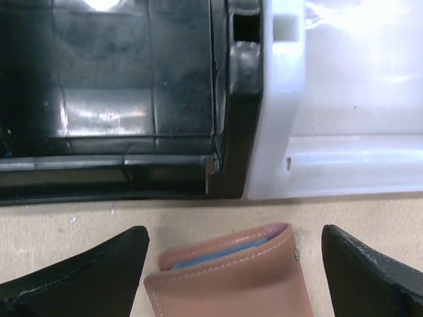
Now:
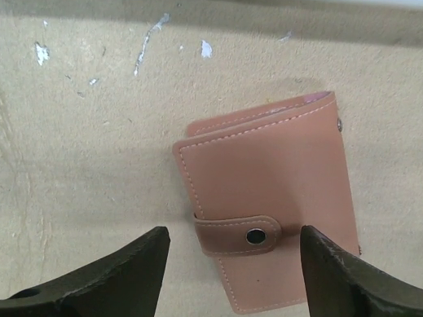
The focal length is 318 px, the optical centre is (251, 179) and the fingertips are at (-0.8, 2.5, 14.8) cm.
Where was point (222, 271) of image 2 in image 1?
out of view
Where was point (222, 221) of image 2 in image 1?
out of view
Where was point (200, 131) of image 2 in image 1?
[171, 261]
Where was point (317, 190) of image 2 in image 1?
[278, 316]
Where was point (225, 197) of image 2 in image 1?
out of view
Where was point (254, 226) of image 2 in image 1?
out of view
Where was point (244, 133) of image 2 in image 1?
[215, 269]
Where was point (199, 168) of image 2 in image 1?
[168, 301]
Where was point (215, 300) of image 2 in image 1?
out of view
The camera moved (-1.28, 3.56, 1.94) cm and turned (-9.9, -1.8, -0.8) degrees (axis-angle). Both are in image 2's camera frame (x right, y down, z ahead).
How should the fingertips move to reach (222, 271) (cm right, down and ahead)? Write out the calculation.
In image 1: out of view, so can't triangulate
Depth ≈ 16.9 cm
Right of the camera = (x − centre x) × depth / focal length = (222 − 251) × 16.9 / 318 = -1.5 cm
Down from the camera = (y − centre y) × depth / focal length = (271 − 179) × 16.9 / 318 = 4.9 cm
From the fingertips = (right, down, depth) − fingertips = (-1.5, 4.9, 16.9) − (-0.8, 2.5, 14.8) = (-0.7, 2.4, 2.1) cm
Between the fingers? no
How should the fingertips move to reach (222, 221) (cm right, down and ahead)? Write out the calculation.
In image 1: out of view, so can't triangulate
Depth ≈ 15.0 cm
Right of the camera = (x − centre x) × depth / focal length = (222 − 251) × 15.0 / 318 = -1.4 cm
Down from the camera = (y − centre y) × depth / focal length = (221 − 179) × 15.0 / 318 = 2.0 cm
From the fingertips = (right, down, depth) − fingertips = (-1.4, 2.0, 15.0) − (-0.8, 2.5, 14.8) = (-0.6, -0.5, 0.2) cm
Between the fingers? maybe
